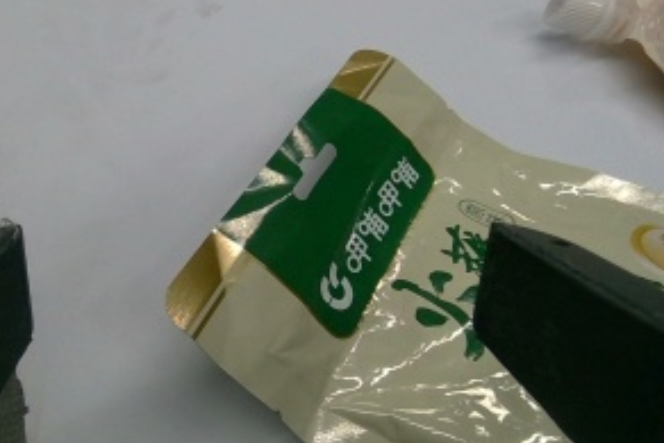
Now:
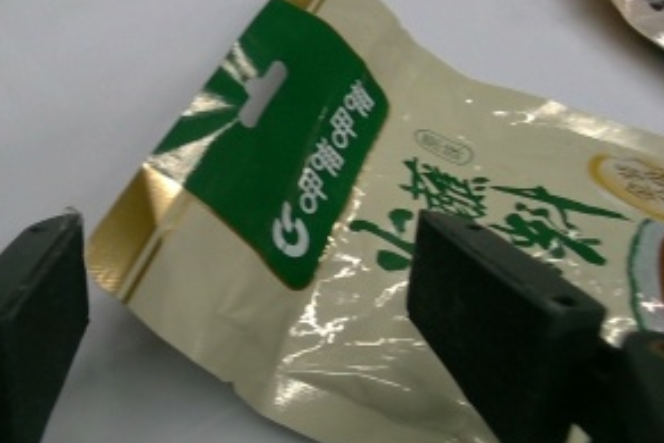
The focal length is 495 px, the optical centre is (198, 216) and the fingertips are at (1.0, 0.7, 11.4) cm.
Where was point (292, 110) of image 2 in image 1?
[341, 184]
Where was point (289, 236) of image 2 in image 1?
[336, 292]
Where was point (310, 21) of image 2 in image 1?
[359, 108]
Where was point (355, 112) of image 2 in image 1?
[401, 184]
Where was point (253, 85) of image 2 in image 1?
[306, 164]
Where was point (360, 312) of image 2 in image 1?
[398, 361]
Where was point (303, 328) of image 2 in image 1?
[345, 371]
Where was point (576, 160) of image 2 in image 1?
[620, 229]
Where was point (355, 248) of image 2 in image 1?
[396, 305]
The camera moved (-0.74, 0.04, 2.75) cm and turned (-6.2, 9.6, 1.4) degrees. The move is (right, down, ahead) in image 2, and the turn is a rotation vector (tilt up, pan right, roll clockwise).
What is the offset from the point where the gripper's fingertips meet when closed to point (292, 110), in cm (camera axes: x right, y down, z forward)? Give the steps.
Match in image 1: (341, 184)
Lens distortion: small
Corrected for the turn = (341, 184) rotated by (6.2, -9.6, -1.4) degrees = (254, 129)
Shift in x = 254 - 292 = -38 px
Pixels from centre = 254 - 198 = 56 px
Depth = (focal length · move right - pixels from centre · move ahead) / shift = (495 · (-0.74) - 56 · 2.75) / (-38) = (-366.3 - 154) / (-38) = -520.3 / (-38) = 13.7 cm
Right of the camera = (x - centre x) · depth / focal length = (292 - 198) · 13.7 / 495 = 2.6 cm
Down from the camera = (y - centre y) · depth / focal length = (110 - 216) · 13.7 / 495 = -2.9 cm
From the fingertips = (right, down, depth) - fingertips = (2.6, -2.9, 13.7) - (1.0, 0.7, 11.4) = (1.6, -3.6, 2.3) cm
If I closed now, would that point be between the fingertips? no
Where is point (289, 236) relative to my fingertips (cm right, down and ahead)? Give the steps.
Match in image 1: (336, 292)
Lens distortion: small
Corrected for the turn = (336, 292) rotated by (6.2, -9.6, -1.4) degrees = (250, 234)
Shift in x = 250 - 289 = -39 px
Pixels from centre = 250 - 198 = 52 px
Depth = (focal length · move right - pixels from centre · move ahead) / shift = (495 · (-0.74) - 52 · 2.75) / (-39) = (-366.3 - 143) / (-39) = -509.3 / (-39) = 13.1 cm
Right of the camera = (x - centre x) · depth / focal length = (289 - 198) · 13.1 / 495 = 2.4 cm
Down from the camera = (y - centre y) · depth / focal length = (236 - 216) · 13.1 / 495 = 0.5 cm
From the fingertips = (right, down, depth) - fingertips = (2.4, 0.5, 13.1) - (1.0, 0.7, 11.4) = (1.4, -0.2, 1.7) cm
If I closed now, would that point be between the fingertips? no
